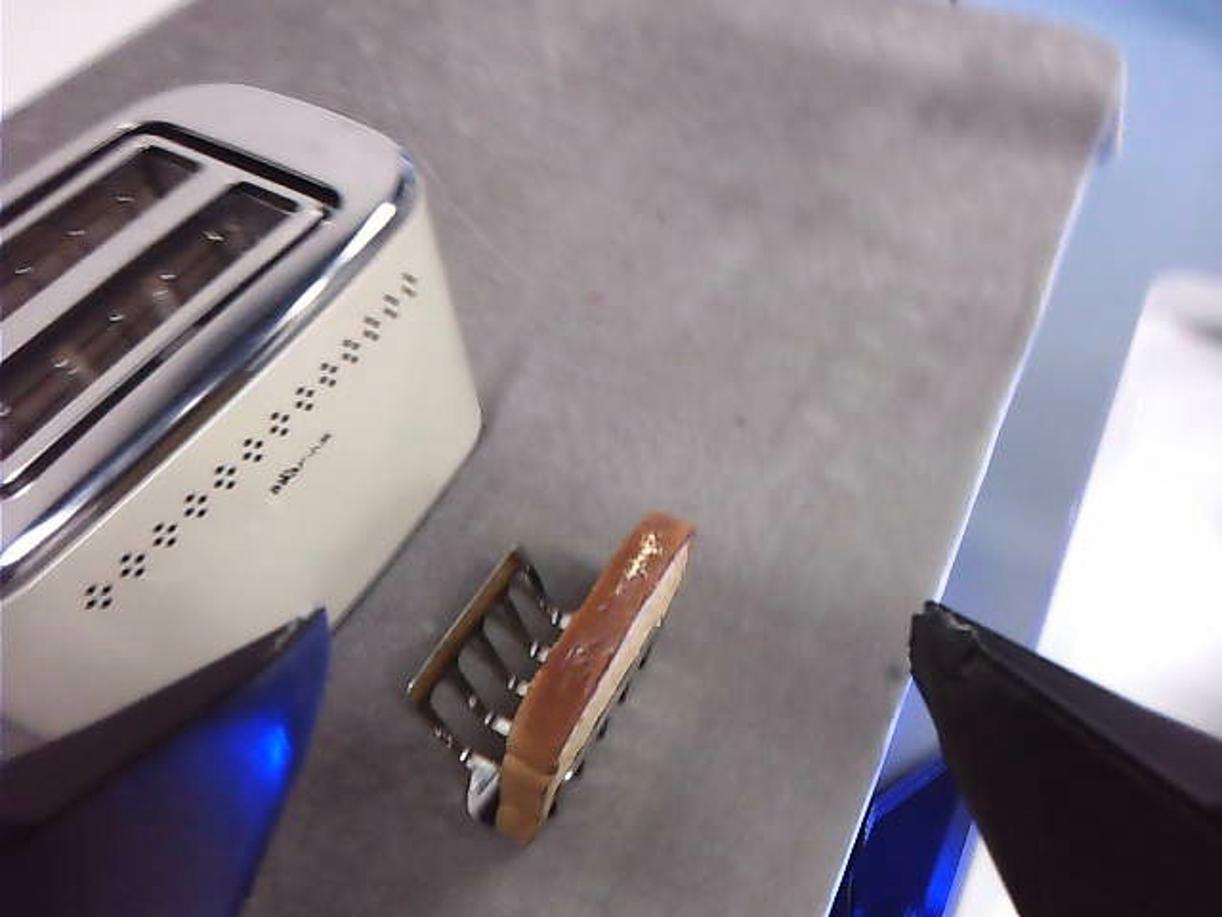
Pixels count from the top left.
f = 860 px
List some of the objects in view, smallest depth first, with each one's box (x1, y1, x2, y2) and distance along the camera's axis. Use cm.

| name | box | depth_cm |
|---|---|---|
| cream toaster | [0, 86, 481, 755] | 29.3 |
| metal toast rack | [407, 548, 573, 825] | 40.5 |

